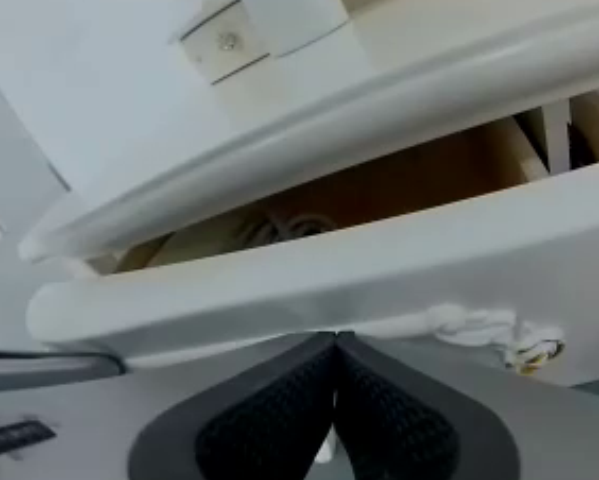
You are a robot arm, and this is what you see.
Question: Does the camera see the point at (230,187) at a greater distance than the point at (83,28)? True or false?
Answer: False.

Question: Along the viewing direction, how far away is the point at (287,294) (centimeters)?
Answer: Somewhere near 12.0 cm.

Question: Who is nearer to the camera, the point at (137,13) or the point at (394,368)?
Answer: The point at (394,368) is the nearer one.

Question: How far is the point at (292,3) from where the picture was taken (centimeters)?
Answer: Approximately 23.6 cm.

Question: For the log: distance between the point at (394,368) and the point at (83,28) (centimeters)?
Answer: Estimated: 80.3 cm.

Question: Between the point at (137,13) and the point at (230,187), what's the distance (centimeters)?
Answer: ~57.9 cm

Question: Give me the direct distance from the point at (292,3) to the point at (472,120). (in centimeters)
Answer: Around 22.9 cm.

